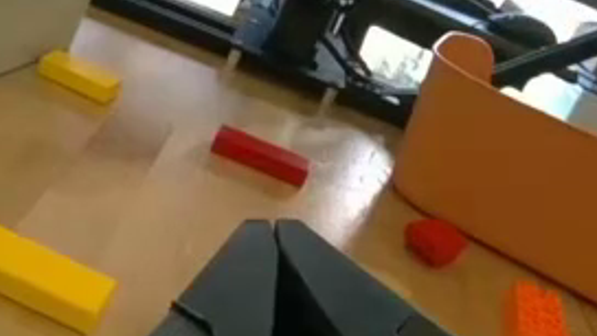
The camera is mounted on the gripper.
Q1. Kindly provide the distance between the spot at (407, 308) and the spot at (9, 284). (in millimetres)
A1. 288 millimetres.

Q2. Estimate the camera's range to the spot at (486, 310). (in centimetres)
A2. 50.7 centimetres.

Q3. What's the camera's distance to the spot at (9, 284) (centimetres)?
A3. 32.2 centimetres.

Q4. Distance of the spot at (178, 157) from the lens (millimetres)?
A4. 520 millimetres.

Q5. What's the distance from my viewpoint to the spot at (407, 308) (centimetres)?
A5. 7.8 centimetres.

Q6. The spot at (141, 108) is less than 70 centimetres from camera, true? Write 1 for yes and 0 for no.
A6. 1

